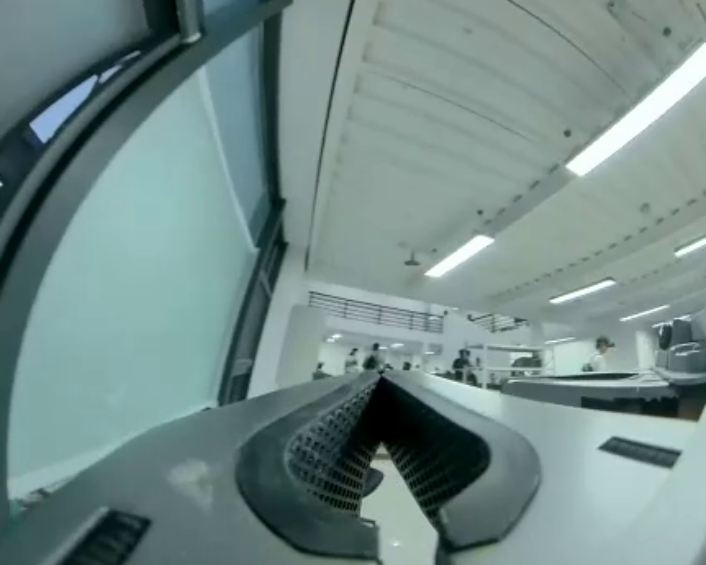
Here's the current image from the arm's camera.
depth check: the spot at pixel (249, 382) beyond the spot at pixel (192, 380)? yes
Estimate the distance between the camera and the spot at pixel (171, 125). Answer in feet. A rough figure will do. Just the number. 2
Need depth of the spot at pixel (267, 166) from the camera. Answer in feet. A rough figure will do. Just the number. 6
If I'm looking through this camera, how far away is the spot at pixel (189, 369) (feet)? A rough figure will do. Just the number. 4
Please tell me the depth of the spot at pixel (377, 257) as seen from the camera. Answer in feet. A rough figure will do. Just the number. 12
